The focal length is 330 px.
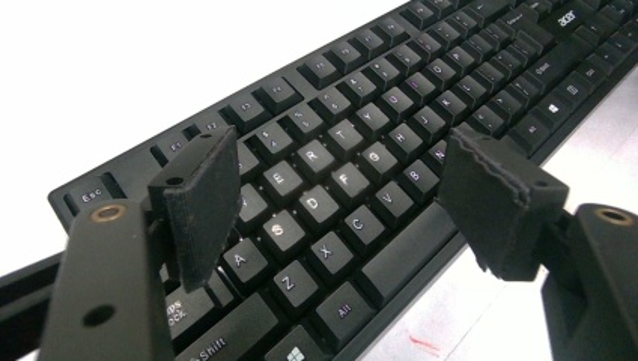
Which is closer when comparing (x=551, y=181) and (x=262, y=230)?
(x=551, y=181)

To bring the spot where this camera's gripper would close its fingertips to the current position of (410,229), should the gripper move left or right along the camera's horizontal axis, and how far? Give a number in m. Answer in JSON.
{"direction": "right", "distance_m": 0.035}

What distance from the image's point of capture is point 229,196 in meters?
0.101

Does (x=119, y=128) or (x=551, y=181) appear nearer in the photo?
(x=551, y=181)

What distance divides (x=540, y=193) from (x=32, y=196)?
0.643ft

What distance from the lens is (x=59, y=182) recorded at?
152mm

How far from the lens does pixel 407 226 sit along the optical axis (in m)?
0.143

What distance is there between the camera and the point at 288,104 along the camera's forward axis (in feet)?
0.539

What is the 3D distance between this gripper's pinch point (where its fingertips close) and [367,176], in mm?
49

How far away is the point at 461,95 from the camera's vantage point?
181 millimetres

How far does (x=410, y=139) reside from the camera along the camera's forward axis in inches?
6.33

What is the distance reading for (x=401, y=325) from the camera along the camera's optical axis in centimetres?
14.0

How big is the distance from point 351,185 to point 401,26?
0.377ft

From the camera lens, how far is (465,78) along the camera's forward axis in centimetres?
18.4

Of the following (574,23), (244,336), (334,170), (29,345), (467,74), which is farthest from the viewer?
(574,23)

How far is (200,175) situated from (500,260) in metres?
0.078

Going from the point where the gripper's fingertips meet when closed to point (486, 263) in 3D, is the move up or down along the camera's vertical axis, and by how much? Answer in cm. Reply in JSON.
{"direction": "down", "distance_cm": 2.7}

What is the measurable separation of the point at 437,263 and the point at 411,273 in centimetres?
1.5

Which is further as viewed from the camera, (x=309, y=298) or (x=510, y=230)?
(x=309, y=298)

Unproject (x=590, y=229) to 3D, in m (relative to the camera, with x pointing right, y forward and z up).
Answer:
(0.054, 0.065, -0.010)

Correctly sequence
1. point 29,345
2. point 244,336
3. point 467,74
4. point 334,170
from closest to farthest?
point 29,345 < point 244,336 < point 334,170 < point 467,74

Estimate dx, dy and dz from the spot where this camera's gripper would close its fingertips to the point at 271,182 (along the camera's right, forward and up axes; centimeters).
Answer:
(-2.5, 3.3, -0.6)

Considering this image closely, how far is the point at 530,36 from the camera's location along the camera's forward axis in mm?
209

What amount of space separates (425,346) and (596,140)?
0.173 meters

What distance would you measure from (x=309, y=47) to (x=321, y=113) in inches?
2.80

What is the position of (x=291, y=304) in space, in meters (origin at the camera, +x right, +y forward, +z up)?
(-0.010, 0.121, -0.046)

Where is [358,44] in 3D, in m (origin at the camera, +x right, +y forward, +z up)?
(0.023, 0.188, 0.079)
